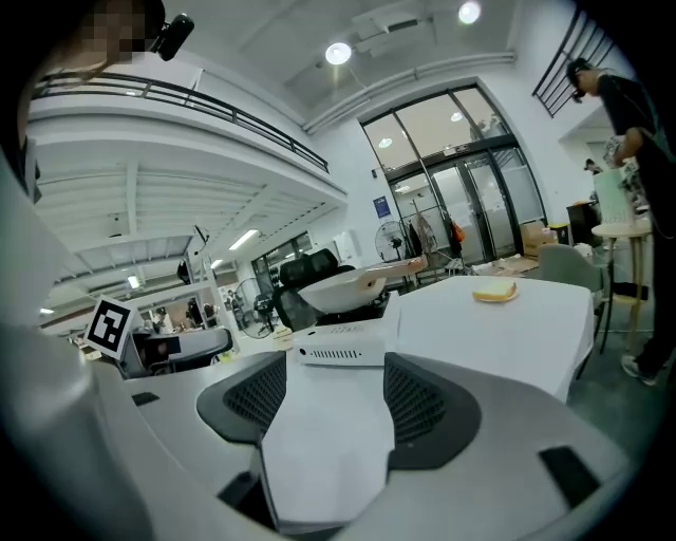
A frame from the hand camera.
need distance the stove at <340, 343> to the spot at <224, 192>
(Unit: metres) Estimated: 2.8 m.
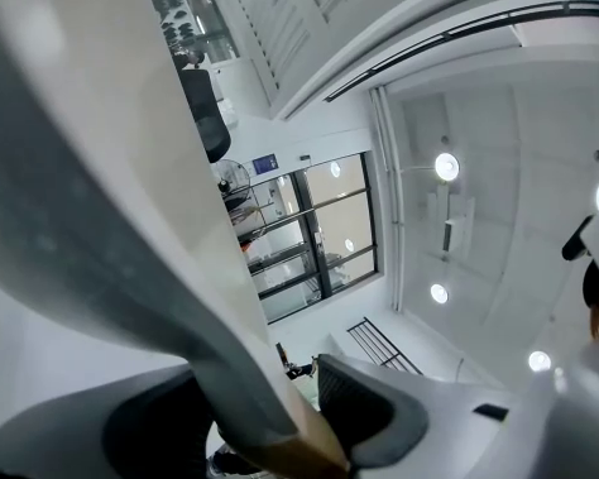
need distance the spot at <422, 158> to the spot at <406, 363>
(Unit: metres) Estimated: 4.9 m.
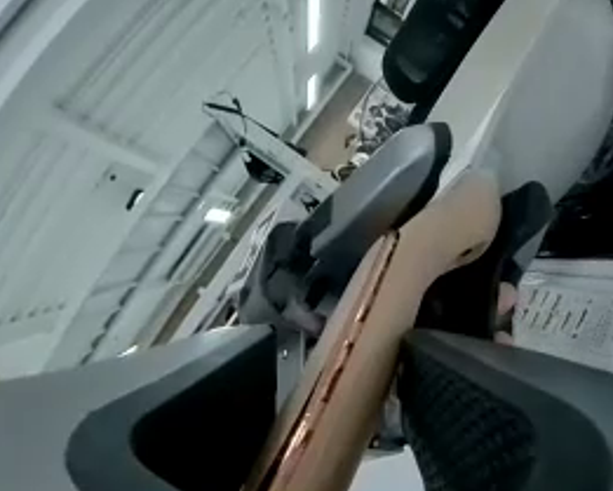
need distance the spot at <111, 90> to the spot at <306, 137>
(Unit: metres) Estimated: 2.5 m.
